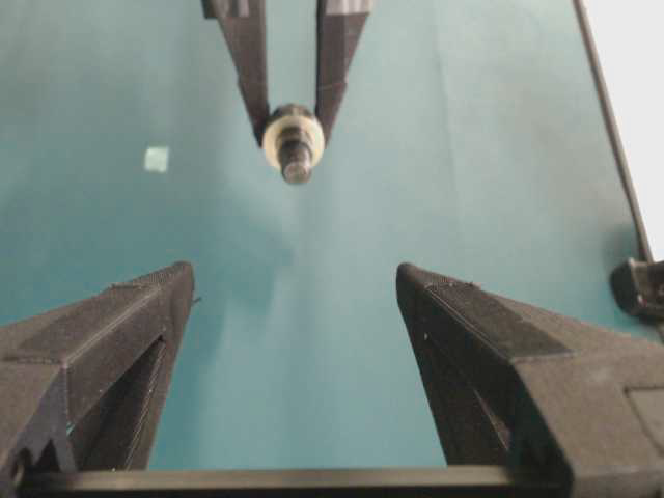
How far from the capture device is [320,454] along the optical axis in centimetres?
32.3

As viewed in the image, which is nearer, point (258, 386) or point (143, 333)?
point (143, 333)

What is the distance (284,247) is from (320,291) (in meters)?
0.032

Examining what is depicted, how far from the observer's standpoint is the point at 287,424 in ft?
1.071

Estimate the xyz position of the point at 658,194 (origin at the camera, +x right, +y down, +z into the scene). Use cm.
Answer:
(23.4, -3.5, 45.3)

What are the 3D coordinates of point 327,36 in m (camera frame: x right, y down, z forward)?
(0.003, -0.081, 0.258)

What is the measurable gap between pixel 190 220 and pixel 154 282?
0.784 feet

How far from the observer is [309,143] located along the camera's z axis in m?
0.260

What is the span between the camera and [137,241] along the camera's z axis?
35.2cm

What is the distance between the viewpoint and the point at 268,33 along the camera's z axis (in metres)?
0.443

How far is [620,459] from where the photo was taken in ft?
0.222

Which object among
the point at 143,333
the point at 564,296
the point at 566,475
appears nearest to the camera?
the point at 566,475

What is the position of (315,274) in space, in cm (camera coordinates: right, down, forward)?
(-0.2, 1.6, 36.8)

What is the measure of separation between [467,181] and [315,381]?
169mm

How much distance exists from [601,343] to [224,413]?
0.257 metres

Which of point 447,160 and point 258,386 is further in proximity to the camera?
point 447,160

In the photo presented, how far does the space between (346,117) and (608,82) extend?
0.218 meters

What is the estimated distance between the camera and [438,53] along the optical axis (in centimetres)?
47.2

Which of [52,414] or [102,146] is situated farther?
[102,146]

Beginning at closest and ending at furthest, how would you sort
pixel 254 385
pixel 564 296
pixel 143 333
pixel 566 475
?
1. pixel 566 475
2. pixel 143 333
3. pixel 254 385
4. pixel 564 296

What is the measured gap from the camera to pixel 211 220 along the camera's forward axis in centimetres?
36.8

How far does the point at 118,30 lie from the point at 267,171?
0.135m

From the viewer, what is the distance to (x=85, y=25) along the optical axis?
16.19 inches
